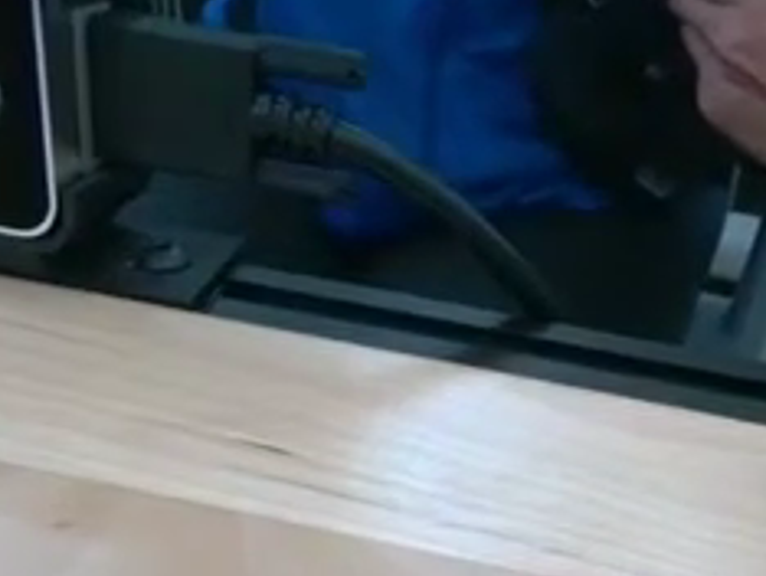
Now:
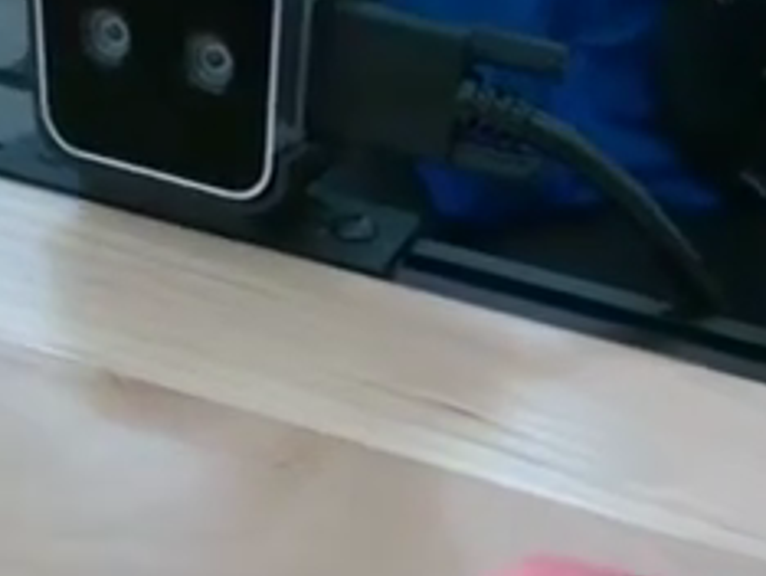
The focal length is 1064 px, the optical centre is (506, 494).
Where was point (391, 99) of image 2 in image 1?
[183, 120]
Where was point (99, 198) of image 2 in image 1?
out of view
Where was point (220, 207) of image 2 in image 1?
[9, 247]
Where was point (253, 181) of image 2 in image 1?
[40, 217]
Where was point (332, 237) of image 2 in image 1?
[138, 270]
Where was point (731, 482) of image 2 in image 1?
[564, 502]
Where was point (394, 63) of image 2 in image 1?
[181, 81]
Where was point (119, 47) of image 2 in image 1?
out of view
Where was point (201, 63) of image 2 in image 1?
out of view
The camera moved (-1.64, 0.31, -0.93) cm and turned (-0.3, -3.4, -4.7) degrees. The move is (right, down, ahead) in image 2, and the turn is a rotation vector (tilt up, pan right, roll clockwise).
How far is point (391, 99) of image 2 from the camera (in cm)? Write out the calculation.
Match in image 1: (183, 120)
Lens distortion: small
Corrected for the turn = (183, 120) rotated by (0.3, 3.4, 4.7) degrees = (282, 97)
Disparity in x = 282 - 391 = -109 px
Pixels from centre = 282 - 506 = -224 px
Depth = (focal length × move right - pixels from centre × move ahead) / disparity = (1064 × (-1.64) - (-224) × (-0.93)) / (-109) = (-1744.96 - 208.32) / (-109) = -1953.28 / (-109) = 17.9 cm
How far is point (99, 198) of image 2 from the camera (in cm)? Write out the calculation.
Match in image 1: out of view, so can't triangulate
Depth by eye ≈ 18.9 cm
